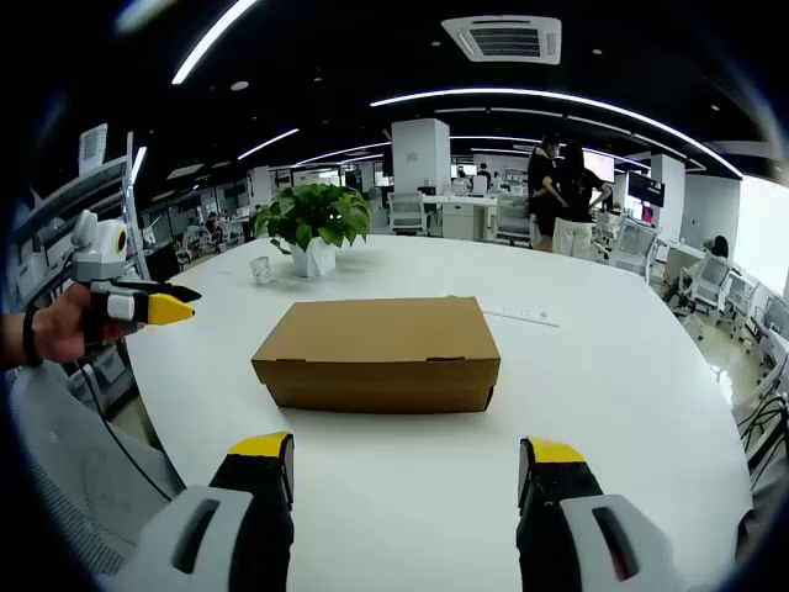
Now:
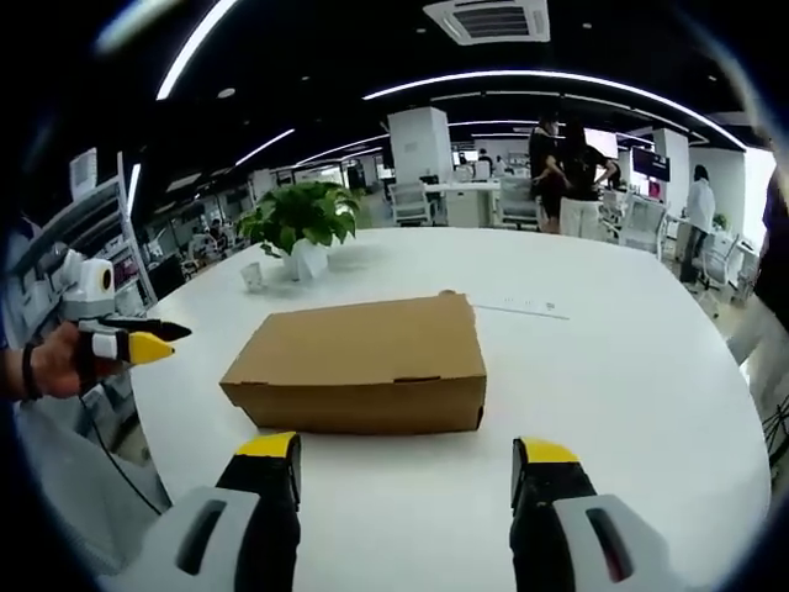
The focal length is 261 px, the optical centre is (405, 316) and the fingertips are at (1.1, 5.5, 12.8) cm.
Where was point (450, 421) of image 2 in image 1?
[464, 399]
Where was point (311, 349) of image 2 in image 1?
[342, 332]
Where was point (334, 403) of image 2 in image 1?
[364, 380]
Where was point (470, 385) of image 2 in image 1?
[485, 367]
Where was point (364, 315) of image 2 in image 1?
[387, 306]
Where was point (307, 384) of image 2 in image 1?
[343, 360]
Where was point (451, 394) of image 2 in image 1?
[469, 373]
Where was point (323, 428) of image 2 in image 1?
[344, 407]
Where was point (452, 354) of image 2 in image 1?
[468, 341]
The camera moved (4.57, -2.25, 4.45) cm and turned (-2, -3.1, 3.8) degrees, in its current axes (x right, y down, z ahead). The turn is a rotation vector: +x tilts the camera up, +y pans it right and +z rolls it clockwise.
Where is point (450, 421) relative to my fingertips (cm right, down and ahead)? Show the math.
Same point in image 1: (464, 399)
Lens distortion: small
With the camera's turn undone = (464, 399) rotated by (2, 3.1, -3.8) degrees = (483, 386)
Shift in y = 386 - 421 = -35 px
Pixels from centre = 386 - 316 = 70 px
Depth = (focal length × move down - pixels from centre × move ahead) / shift = (261 × (-2.25) - 70 × 4.45) / (-35) = (-587.25 - 311.5) / (-35) = -898.75 / (-35) = 25.7 cm
Right of the camera ≈ 4.8 cm
Down from the camera ≈ 11.0 cm
From the fingertips = (right, down, depth) - fingertips = (4.8, 11.0, 25.7) - (1.1, 5.5, 12.8) = (3.7, 5.5, 12.9) cm
Would the fingertips close on that exact spot? no
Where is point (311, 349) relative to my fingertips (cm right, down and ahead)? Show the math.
Same point in image 1: (342, 332)
Lens distortion: too large to triangulate
Estimated depth ≈ 28.1 cm
Right of the camera ≈ -10.7 cm
Down from the camera ≈ 3.7 cm
From the fingertips = (right, down, depth) - fingertips = (-10.7, 3.7, 28.1) - (1.1, 5.5, 12.8) = (-11.8, -1.8, 15.3) cm
Would the fingertips close on that exact spot? no
